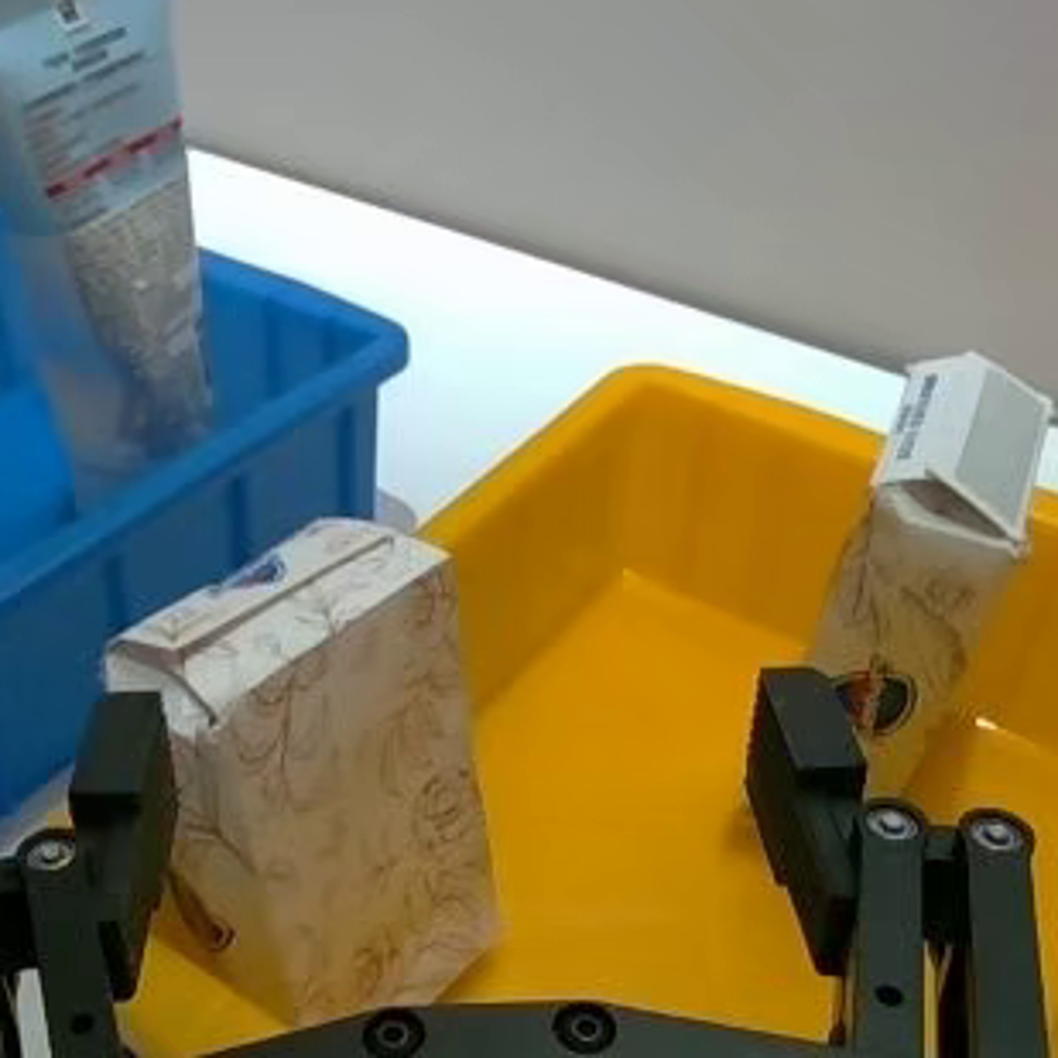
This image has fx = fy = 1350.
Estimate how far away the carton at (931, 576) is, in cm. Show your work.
Actual span ≈ 3.0 cm
Edges: (848, 546), (993, 599)
Apparent span = √((993 - 848)² + (599 - 546)²) = 154 px
Depth = focal length · actual span / apparent span = 1350 · 3.0 / 154 = 26.3 cm
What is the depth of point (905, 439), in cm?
27.4
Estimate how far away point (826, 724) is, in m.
0.167
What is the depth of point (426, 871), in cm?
26.7
